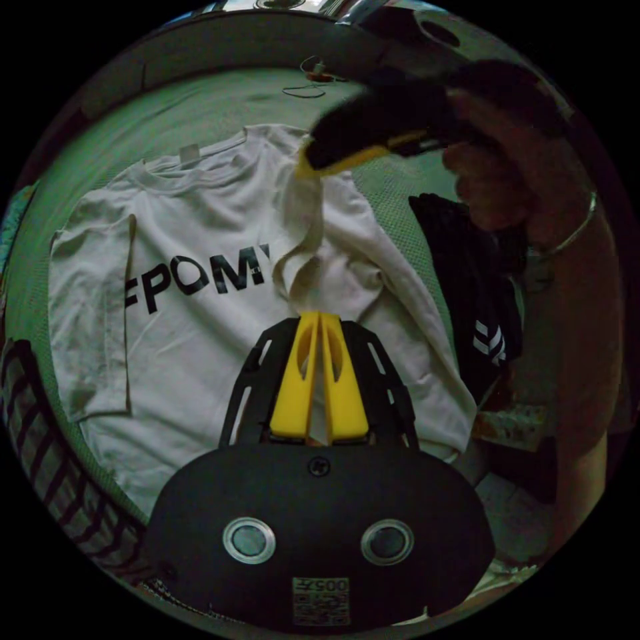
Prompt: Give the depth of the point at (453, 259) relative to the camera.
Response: approximately 29.7 centimetres

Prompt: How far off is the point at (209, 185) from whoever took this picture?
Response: approximately 20.5 centimetres

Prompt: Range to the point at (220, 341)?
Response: approximately 20.5 centimetres

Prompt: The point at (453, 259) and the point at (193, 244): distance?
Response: approximately 43.2 centimetres

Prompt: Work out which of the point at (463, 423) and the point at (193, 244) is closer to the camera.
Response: the point at (193, 244)

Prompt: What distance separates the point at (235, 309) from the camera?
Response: approximately 21.3 centimetres

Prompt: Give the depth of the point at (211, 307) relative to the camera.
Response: approximately 20.3 centimetres

